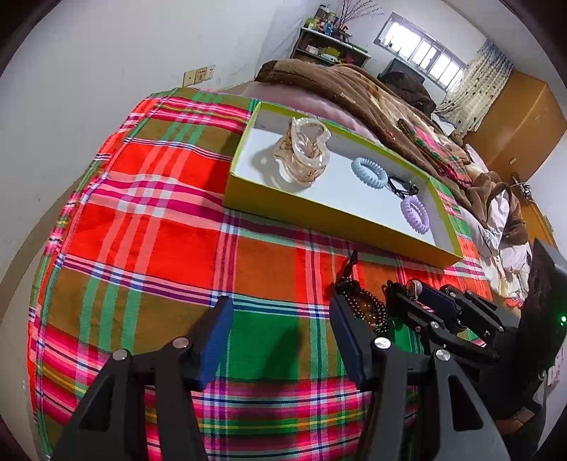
The z-distance from the camera to point (140, 195) is 138 mm.
Looking through the camera, point (304, 218) is about 166 mm away.
From the viewpoint of this photo, point (387, 200) is 244 mm away.
The direct distance between point (273, 382) and point (318, 60) works out to 2482 mm.
Point (273, 382) appears at a camera distance of 112 mm.
The camera is separated from point (318, 60) by 1600 mm.
The z-distance from the camera to point (267, 270) is 148 mm.
